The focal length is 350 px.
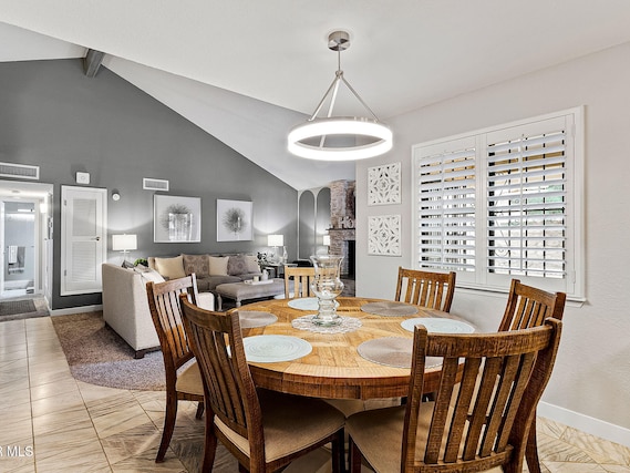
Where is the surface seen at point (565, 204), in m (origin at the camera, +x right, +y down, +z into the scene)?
(1.66, -0.21, 2.37)

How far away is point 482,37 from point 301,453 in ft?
7.85

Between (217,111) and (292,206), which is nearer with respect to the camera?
(217,111)

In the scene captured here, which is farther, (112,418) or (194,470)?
(112,418)

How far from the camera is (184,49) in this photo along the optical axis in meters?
2.27

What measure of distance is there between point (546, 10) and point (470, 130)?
1058mm

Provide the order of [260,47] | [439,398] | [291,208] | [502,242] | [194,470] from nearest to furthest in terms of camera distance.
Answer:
[439,398] → [194,470] → [260,47] → [502,242] → [291,208]

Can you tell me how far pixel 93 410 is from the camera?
7.93 feet

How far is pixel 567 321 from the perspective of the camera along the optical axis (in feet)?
7.80

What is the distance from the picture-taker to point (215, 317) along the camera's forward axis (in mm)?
1135

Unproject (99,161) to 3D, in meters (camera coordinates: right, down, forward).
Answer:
(-3.59, -1.25, 5.79)

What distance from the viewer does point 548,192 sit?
2432mm

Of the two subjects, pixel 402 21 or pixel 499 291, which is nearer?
pixel 402 21

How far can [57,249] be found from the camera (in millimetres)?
5402

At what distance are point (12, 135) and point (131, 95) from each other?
189 centimetres

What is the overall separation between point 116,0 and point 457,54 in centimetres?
202

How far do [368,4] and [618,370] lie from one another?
8.43 feet

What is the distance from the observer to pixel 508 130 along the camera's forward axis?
103 inches

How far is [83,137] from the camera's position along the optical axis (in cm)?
563

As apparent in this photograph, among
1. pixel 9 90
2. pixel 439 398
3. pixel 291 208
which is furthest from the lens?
pixel 291 208

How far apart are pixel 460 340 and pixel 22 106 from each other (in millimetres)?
6585

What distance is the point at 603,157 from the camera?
2230mm

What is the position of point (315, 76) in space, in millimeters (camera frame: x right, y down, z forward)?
(-2, -1200, 2651)
